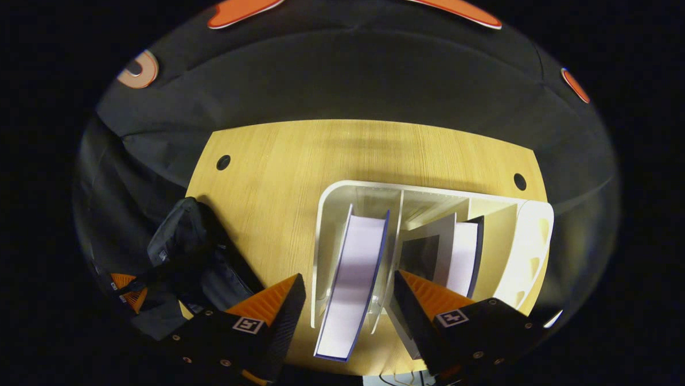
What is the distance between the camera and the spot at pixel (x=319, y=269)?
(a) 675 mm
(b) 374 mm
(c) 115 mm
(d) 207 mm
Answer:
d
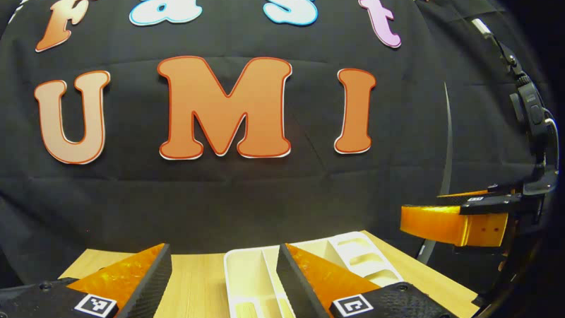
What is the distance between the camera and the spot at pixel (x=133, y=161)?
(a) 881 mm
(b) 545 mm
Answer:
b
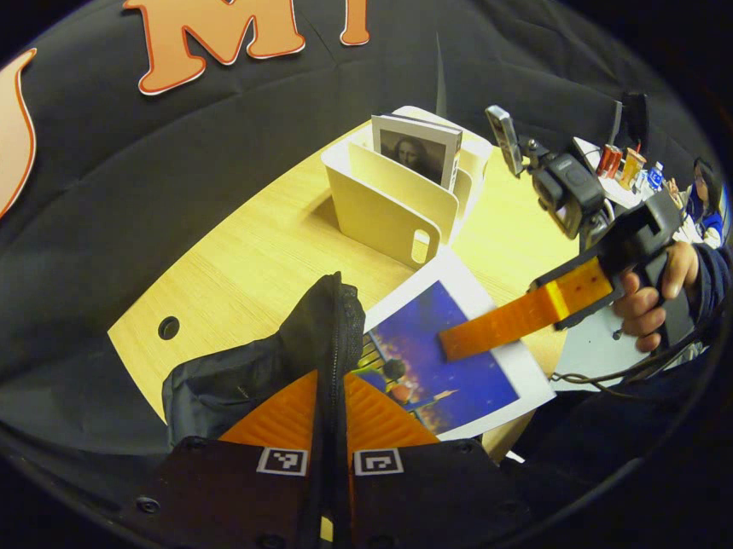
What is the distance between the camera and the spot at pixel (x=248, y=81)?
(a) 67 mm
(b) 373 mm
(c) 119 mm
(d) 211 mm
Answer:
b
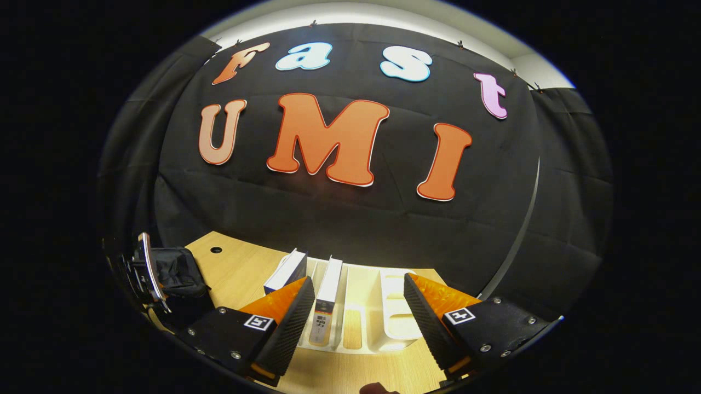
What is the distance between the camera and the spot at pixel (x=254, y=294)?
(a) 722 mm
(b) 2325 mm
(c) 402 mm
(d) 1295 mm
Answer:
c
